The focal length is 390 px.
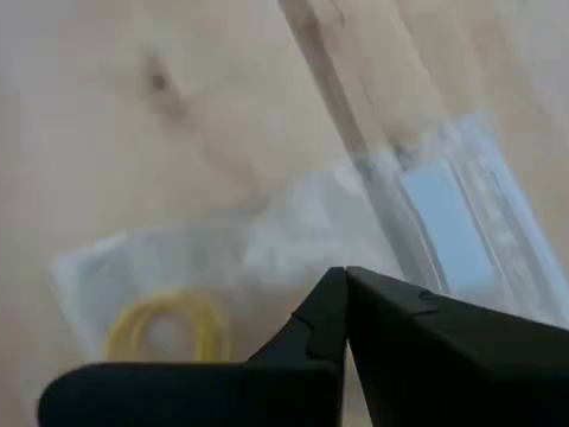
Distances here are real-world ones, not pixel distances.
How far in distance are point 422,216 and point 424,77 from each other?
55 mm

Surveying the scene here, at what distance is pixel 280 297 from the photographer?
4.98 inches

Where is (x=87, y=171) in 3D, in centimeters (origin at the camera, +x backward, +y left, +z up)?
(-12.5, 6.2, 1.3)

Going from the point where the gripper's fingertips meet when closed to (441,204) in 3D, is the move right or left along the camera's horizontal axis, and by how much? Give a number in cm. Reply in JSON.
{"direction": "right", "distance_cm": 4.1}

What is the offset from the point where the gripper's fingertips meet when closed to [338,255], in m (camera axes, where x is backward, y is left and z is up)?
(-0.023, -0.002, 0.005)

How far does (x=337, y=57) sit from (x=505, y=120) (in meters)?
0.072

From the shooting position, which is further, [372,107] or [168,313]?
[372,107]

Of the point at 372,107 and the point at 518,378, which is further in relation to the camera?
the point at 372,107

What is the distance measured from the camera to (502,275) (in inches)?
5.45

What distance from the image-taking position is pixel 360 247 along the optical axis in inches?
5.23

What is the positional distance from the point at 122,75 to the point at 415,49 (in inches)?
4.27

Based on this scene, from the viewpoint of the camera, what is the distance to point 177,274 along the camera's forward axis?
0.404 ft

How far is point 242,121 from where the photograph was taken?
13.4 cm

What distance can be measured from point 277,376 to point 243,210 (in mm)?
97

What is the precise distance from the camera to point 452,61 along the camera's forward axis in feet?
0.492

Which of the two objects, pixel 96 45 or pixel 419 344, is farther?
pixel 96 45

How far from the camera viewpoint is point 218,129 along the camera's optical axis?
0.435 feet

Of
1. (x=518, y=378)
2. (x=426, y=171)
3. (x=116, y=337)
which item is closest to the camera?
(x=518, y=378)

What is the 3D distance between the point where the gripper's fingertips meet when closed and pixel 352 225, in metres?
0.030

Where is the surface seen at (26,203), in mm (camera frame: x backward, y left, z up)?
(-121, 78, 3)

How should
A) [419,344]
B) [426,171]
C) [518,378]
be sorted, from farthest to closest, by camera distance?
[426,171], [419,344], [518,378]

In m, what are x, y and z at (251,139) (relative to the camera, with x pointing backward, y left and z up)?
(-0.134, 0.011, 0.026)

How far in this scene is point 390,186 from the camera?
0.453 ft

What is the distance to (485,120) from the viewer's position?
0.148 metres

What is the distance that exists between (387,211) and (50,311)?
0.112 meters

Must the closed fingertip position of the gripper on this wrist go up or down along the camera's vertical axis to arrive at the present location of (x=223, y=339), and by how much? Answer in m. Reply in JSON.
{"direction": "down", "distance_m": 0.020}

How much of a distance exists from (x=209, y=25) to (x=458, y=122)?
0.327ft
